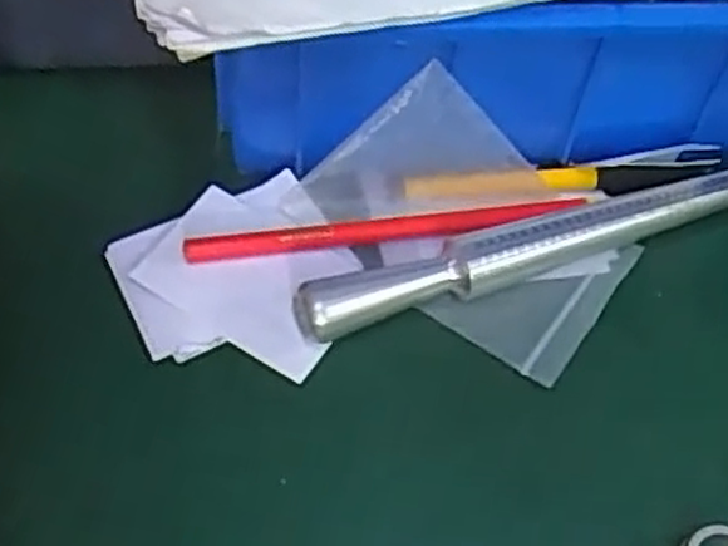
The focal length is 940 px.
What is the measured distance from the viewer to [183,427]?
1.037 ft

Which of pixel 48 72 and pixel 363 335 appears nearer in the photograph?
pixel 363 335

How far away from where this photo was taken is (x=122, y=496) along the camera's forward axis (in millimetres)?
298

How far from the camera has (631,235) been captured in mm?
367

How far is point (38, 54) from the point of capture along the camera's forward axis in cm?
40.1

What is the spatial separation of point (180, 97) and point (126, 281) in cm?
9.9

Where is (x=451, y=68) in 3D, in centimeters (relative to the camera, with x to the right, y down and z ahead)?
(3.2, -7.5, 34.3)

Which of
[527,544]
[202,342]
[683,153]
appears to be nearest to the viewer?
[527,544]

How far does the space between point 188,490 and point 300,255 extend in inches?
3.86

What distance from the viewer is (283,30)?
0.988 ft

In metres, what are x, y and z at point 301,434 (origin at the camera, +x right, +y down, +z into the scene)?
(-0.021, 0.054, 0.316)

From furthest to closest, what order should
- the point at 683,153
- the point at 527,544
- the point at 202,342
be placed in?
the point at 683,153 → the point at 202,342 → the point at 527,544

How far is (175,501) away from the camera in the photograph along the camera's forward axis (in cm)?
29.9

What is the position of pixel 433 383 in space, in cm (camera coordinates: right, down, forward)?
(2.5, 3.9, 33.2)

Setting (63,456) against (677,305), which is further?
(677,305)

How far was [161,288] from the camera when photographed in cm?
34.5

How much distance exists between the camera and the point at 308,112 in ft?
1.239

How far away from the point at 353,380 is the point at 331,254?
0.054m

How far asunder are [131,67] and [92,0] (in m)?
0.040

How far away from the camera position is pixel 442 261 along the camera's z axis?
0.341 metres

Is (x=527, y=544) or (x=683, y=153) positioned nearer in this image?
(x=527, y=544)

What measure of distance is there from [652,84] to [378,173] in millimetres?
111

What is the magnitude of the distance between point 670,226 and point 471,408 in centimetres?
11.7
